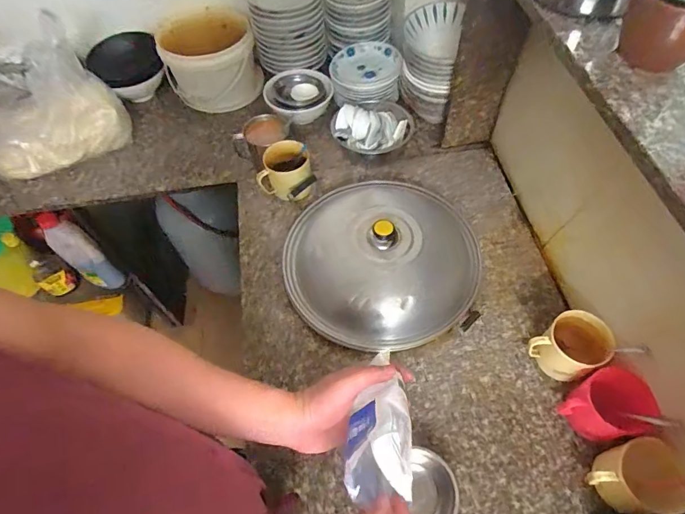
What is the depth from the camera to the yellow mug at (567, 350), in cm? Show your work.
Opposite edges: (541, 372), (604, 322)
Actual size across the line of sight ~ 13.8 cm
Apparent size = sqrt((604 - 541)**2 + (372 - 322)**2) = 80 px
Focal length ~ 410 px
Distance from the camera = focal length * actual size / apparent size = 410 * 13.8 / 80 = 70.7 cm
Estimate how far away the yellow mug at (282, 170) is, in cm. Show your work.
Opposite edges: (285, 139), (285, 202)
Actual size across the line of sight ~ 13.9 cm
Apparent size = 202 - 139 = 63 px
Distance from the camera = focal length * actual size / apparent size = 410 * 13.9 / 63 = 90.5 cm
